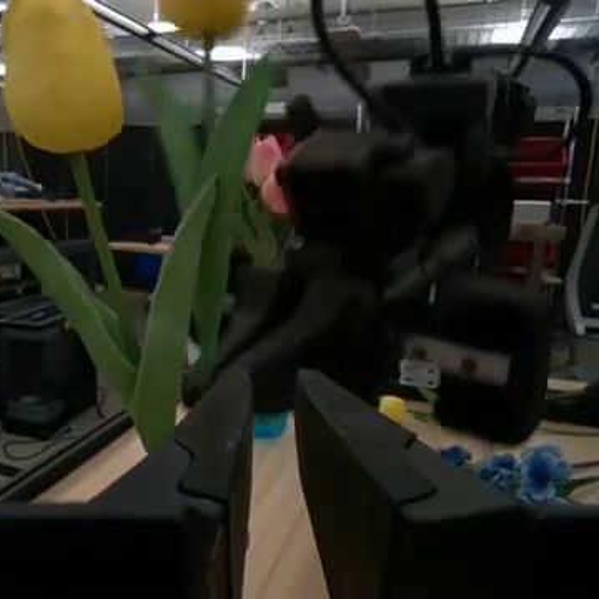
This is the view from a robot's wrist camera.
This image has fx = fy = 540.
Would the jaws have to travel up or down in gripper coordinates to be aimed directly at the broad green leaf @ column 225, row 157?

up

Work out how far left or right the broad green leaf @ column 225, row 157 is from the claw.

left: 0.013 meters

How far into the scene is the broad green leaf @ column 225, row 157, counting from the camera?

approximately 0.193 meters

